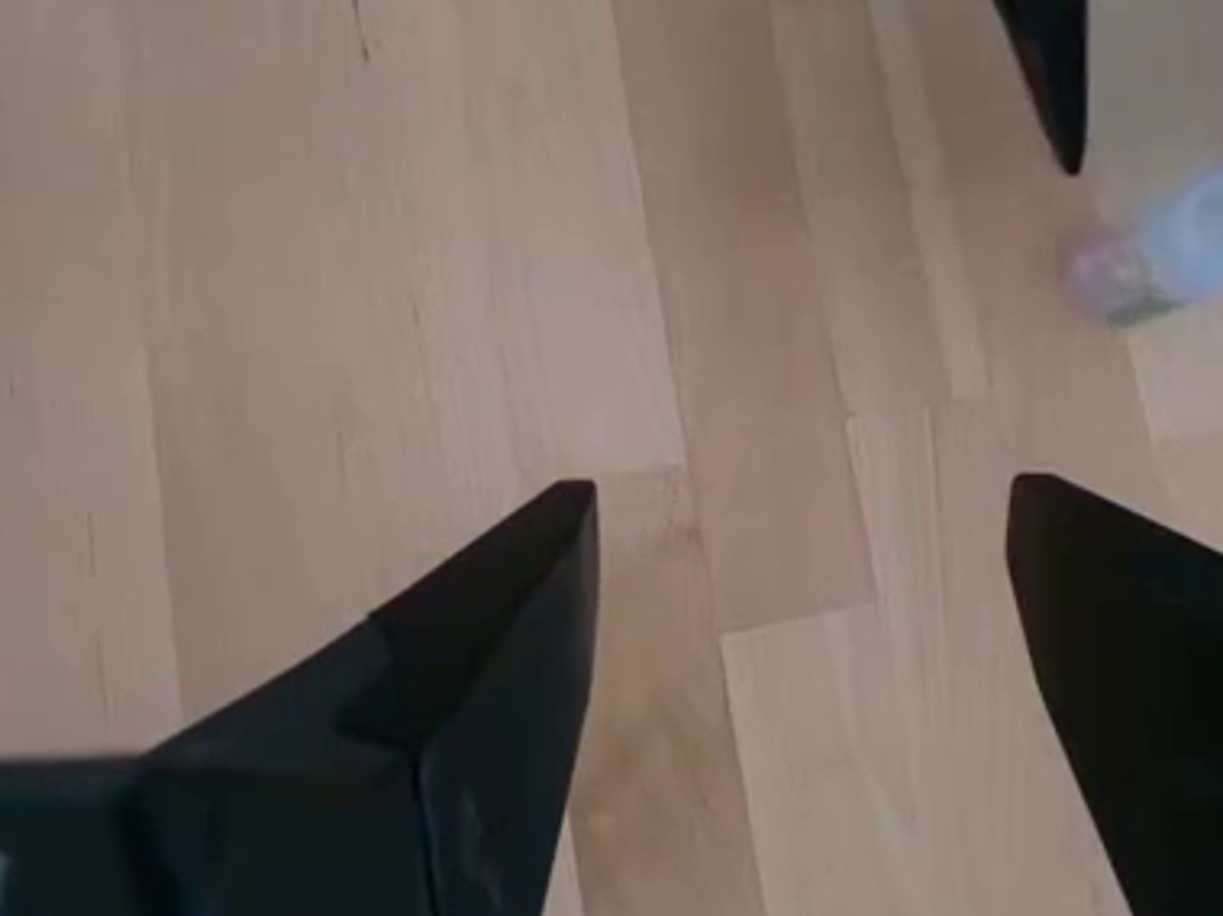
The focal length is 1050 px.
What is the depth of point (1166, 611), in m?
0.079
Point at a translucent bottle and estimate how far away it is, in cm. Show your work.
Pixel: (1211, 233)
Edges: (1155, 200), (1207, 297)
Apparent size = √((1207 − 1155)² + (297 − 200)²) = 110 px
True size ≈ 3.0 cm
Distance = focal length × true size / apparent size = 1050 × 3.0 / 110 = 28.6 cm
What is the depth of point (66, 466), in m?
0.276
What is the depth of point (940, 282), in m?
0.320
